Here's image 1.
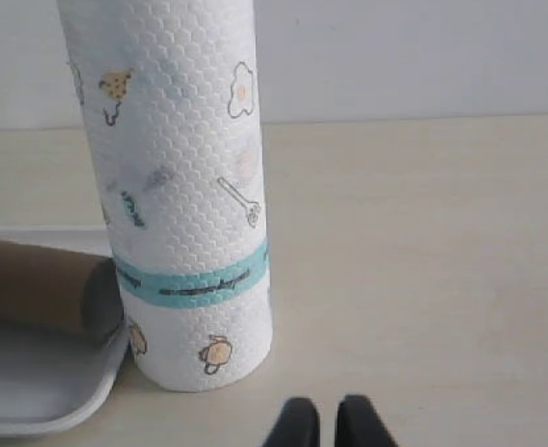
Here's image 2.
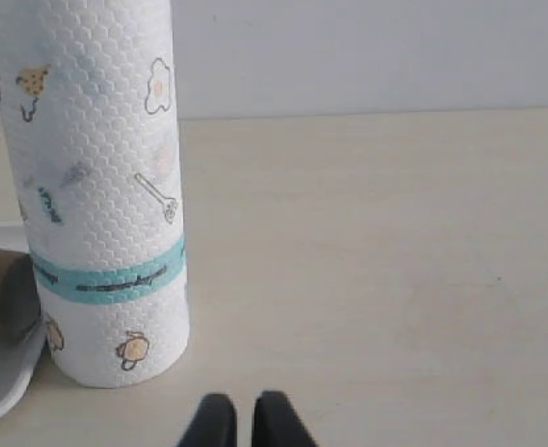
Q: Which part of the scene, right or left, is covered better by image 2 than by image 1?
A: right
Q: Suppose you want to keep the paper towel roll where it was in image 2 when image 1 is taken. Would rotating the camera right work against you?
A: no
